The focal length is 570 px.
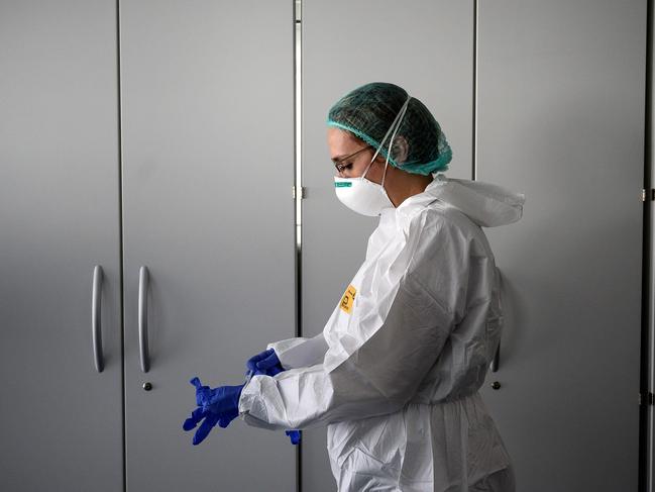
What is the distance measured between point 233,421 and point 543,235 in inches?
44.8

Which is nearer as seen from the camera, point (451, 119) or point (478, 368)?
point (478, 368)

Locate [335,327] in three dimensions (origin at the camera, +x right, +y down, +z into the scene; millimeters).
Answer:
(17, 175, 1229)

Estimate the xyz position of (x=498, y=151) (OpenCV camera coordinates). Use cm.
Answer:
(53, -29, 178)

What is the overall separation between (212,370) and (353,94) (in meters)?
1.01

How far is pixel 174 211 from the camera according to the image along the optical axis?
181 cm

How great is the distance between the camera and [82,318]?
183 centimetres

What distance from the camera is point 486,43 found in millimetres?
1768

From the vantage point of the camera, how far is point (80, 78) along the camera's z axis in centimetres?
180

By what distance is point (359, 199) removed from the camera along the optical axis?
4.46 ft

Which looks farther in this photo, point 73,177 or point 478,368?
point 73,177

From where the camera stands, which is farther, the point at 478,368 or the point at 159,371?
the point at 159,371

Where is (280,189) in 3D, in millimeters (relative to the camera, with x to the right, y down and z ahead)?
(-150, -178, 1812)

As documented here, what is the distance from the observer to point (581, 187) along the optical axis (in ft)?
5.81

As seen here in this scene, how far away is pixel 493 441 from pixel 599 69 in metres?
1.19

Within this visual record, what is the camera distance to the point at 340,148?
1304mm

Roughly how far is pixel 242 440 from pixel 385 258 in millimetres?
1023

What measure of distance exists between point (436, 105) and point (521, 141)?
0.93 ft

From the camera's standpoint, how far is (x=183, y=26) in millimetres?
1795

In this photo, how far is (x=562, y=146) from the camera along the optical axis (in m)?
1.77

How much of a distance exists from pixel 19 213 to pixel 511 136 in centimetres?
156
